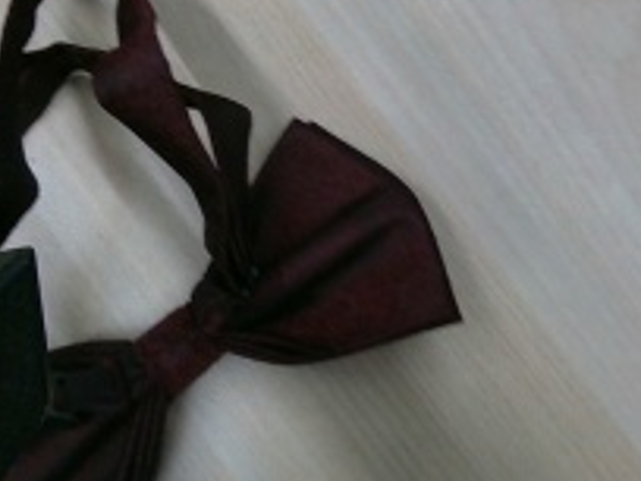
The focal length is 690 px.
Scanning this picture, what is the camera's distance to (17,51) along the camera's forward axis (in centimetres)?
15.7

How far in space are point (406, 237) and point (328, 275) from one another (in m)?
0.019

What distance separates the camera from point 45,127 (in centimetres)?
16.6

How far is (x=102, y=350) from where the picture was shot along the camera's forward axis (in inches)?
6.12

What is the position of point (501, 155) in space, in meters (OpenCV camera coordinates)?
(0.044, -0.021, 0.167)

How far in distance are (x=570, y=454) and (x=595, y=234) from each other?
54mm

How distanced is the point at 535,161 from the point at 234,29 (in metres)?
0.081

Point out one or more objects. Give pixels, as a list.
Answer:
- bow tie [281, 268]

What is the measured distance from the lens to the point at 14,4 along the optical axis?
0.518 ft

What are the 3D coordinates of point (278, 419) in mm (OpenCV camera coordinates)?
(-10, 43, 165)

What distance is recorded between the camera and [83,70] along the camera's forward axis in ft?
0.540

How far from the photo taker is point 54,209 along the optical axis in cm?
16.6

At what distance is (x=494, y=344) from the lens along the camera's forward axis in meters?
0.166

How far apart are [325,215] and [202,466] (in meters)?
0.068

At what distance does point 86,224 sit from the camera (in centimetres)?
16.6
